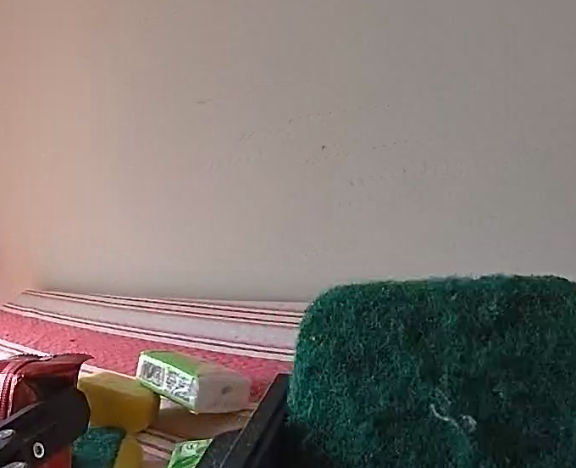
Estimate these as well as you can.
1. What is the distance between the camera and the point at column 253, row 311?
Around 48.3 centimeters
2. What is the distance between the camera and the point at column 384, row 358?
Around 10.4 centimeters
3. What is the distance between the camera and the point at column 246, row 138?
Around 45.5 centimeters
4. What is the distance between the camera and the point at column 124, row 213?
Around 55.3 centimeters
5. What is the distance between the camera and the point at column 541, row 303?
Around 9.9 centimeters
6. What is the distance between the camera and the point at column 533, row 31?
Around 32.1 centimeters
